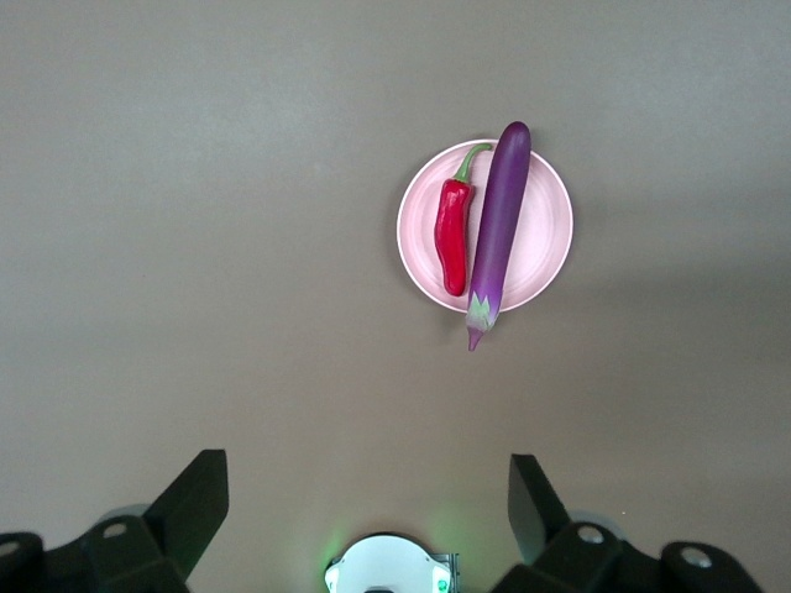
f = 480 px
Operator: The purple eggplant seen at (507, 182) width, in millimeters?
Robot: 39 millimeters
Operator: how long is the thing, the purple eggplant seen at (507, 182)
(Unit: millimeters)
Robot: 258 millimeters
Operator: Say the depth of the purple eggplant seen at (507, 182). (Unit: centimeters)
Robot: 49.6 centimeters
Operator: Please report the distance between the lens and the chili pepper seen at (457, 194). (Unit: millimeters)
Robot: 518 millimeters
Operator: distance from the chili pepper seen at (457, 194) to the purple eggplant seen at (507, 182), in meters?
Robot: 0.054 meters
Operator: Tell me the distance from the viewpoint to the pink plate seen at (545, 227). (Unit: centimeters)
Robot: 55.2 centimeters
